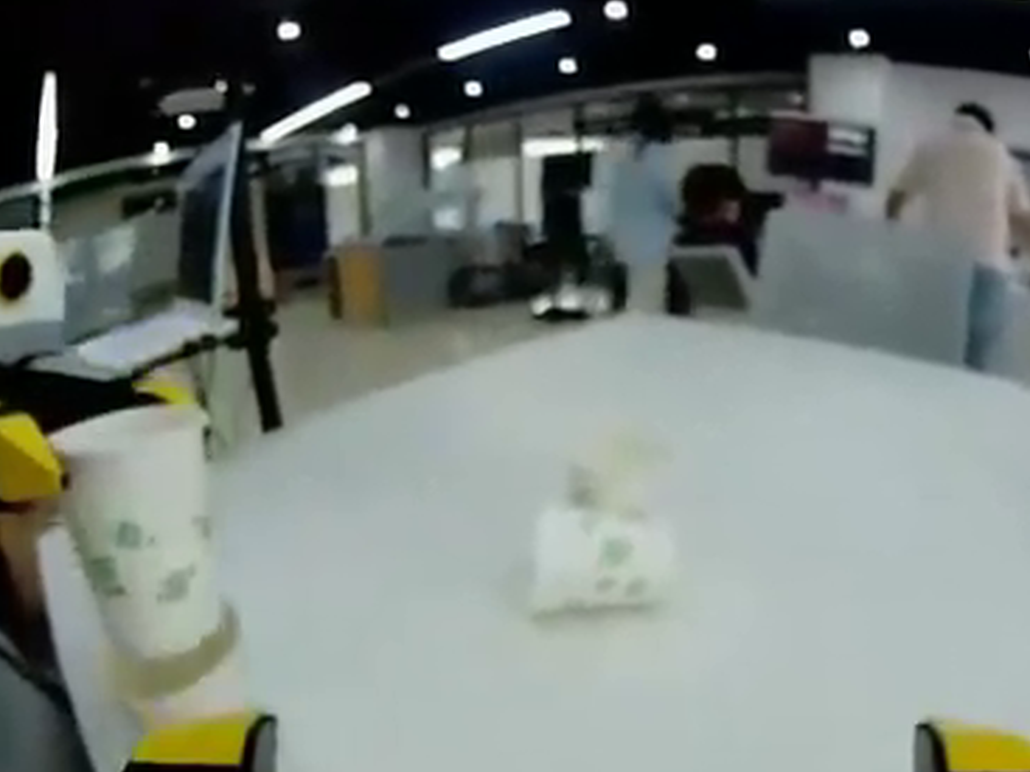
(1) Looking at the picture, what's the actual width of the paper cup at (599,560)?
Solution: 5.8 cm, roughly.
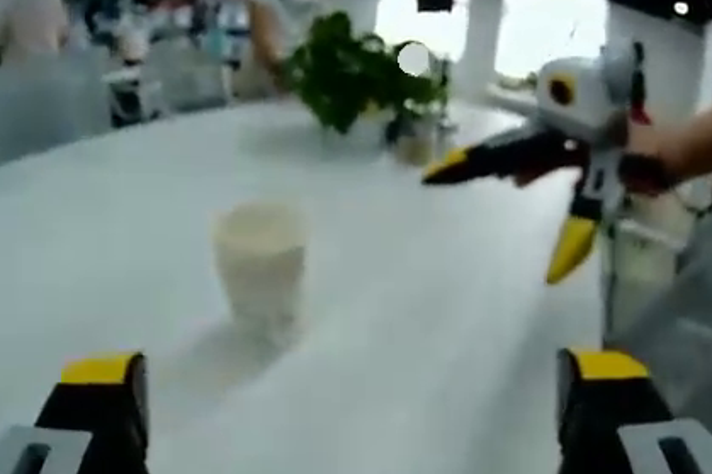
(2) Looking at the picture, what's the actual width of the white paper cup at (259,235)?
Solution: 6.4 cm, roughly.
